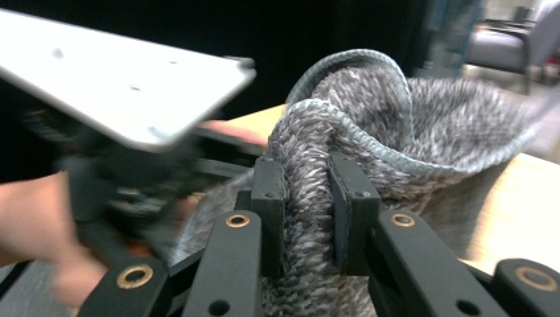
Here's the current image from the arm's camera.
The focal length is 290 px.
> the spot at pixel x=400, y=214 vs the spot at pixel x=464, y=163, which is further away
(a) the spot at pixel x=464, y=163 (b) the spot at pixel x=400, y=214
(a)
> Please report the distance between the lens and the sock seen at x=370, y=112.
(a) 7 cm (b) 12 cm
(b)
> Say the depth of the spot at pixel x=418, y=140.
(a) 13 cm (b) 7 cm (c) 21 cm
(a)
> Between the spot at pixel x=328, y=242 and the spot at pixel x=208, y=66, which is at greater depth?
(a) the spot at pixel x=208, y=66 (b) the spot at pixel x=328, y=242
(a)
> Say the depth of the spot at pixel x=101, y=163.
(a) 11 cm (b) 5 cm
(a)
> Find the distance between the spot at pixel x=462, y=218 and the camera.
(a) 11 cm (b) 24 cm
(a)
